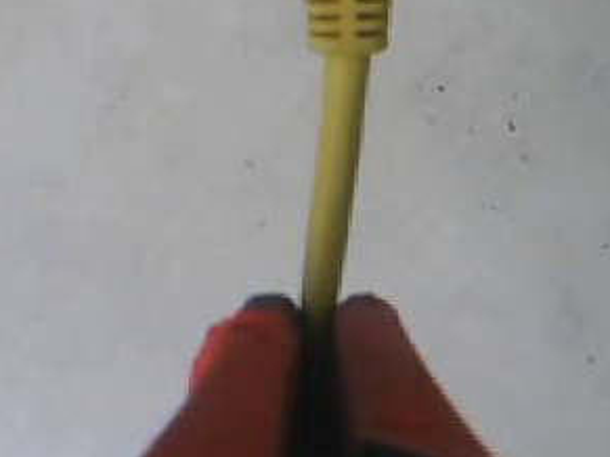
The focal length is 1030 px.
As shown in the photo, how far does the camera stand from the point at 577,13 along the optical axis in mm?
222

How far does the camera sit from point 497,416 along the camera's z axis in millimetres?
234

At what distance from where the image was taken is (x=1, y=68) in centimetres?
25.0

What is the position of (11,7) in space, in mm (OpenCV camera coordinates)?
(-72, -54, 248)

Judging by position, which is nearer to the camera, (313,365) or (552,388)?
(313,365)

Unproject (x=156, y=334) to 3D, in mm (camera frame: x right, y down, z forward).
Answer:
(-35, 24, 248)

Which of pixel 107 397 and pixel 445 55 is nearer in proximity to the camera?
pixel 445 55

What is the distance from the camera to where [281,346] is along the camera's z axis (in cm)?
10.2

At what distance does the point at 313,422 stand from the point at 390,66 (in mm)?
135

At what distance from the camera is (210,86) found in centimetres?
24.0

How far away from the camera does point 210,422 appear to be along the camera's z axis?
0.09 meters

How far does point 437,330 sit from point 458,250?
18 mm

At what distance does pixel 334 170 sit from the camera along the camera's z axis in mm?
113

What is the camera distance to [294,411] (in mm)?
95

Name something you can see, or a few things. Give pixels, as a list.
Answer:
- yellow ethernet cable [338, 166]

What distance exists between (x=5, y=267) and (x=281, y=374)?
172mm

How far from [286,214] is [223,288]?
0.90 inches

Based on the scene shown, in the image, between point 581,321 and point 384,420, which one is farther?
point 581,321
